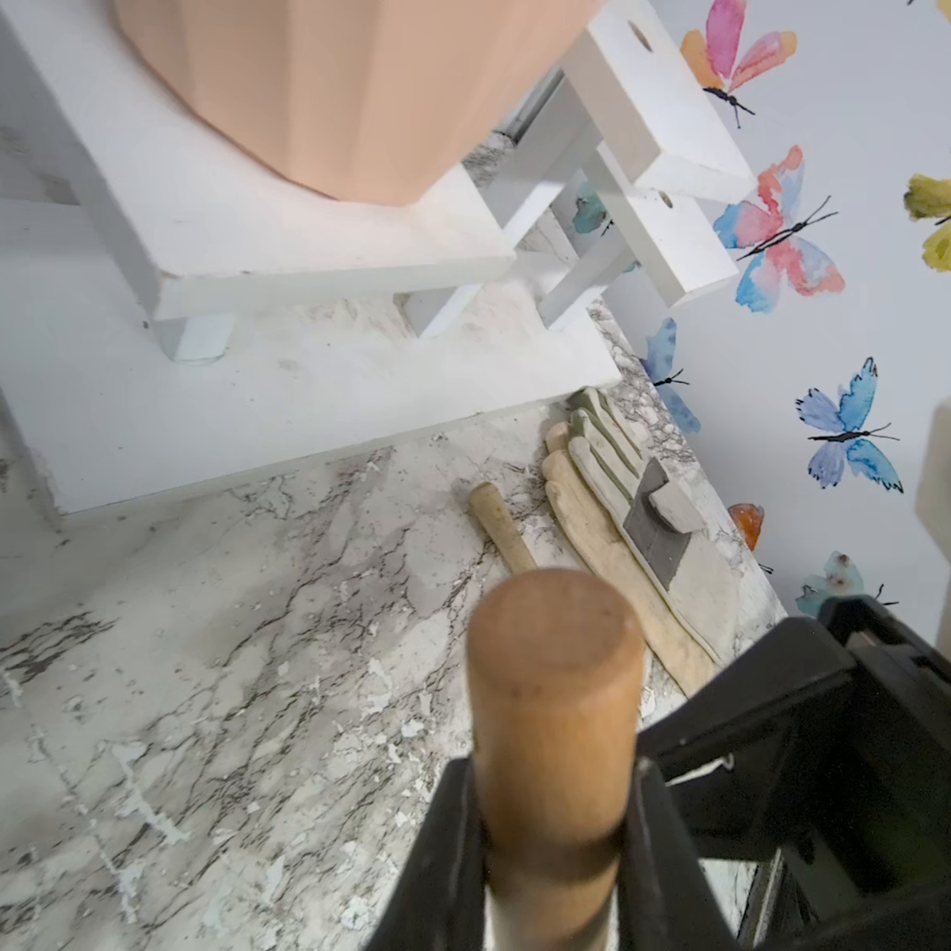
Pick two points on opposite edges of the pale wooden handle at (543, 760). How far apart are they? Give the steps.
Physical span: about 2.0 cm
Edge pixels: (472, 760), (632, 760)
Span in the image = 632 - 472 = 160 px
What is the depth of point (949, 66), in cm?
49.2
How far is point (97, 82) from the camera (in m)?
0.138
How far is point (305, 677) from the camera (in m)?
0.266
